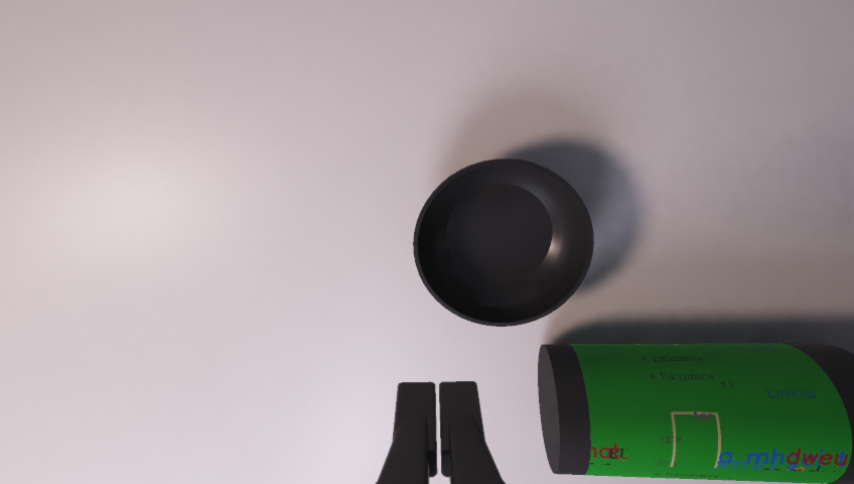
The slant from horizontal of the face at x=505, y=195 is 0 deg.
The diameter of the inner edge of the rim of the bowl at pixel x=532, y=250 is 9.0 cm.
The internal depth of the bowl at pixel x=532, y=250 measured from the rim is 2.3 cm.
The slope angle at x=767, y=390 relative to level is 55 deg.
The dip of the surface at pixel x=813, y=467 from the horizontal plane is 6 deg.
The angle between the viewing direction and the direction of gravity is 20 deg.
